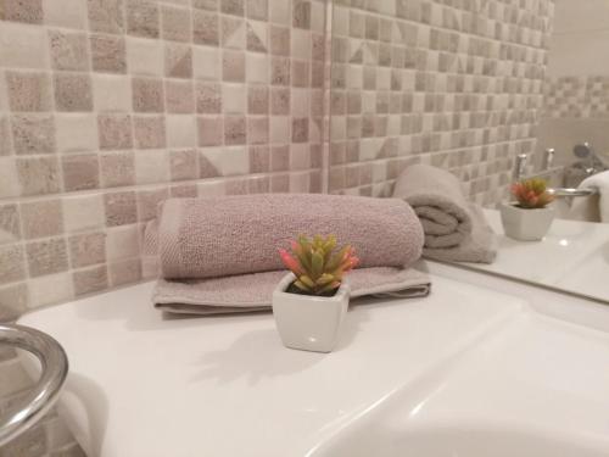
In this image, the depth of the white ceramic planter at (x=309, y=317) is roughly 629 mm.
Along the camera's viewing axis, the small potted plant at (x=313, y=293) is 640 mm out.
The vector from the folded towel at (x=252, y=238) to the small potted plant at (x=313, y=293) has a length of 120 mm.
